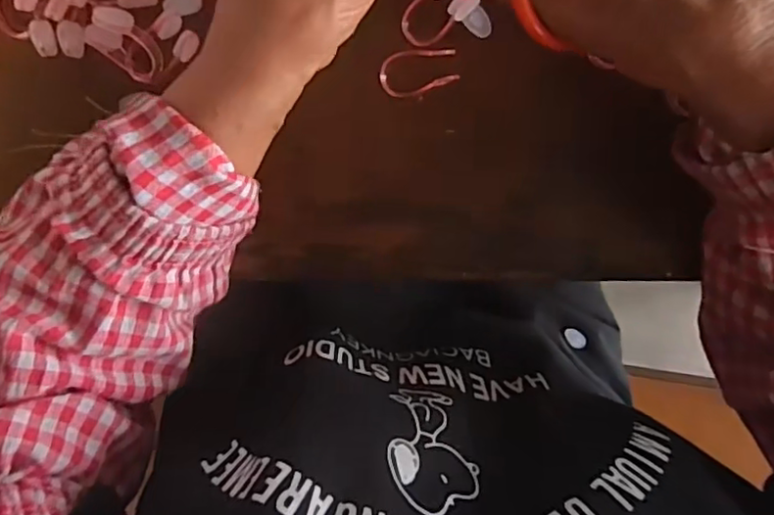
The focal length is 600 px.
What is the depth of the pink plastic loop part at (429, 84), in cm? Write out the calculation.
Edges: (378, 80), (458, 74)
Actual size ≈ 3.8 cm
Size in the image = √((458 - 378)² + (80 - 74)²) = 80 px
Distance from the camera = focal length × actual size / size in the image = 600 × 3.8 / 80 = 28.5 cm
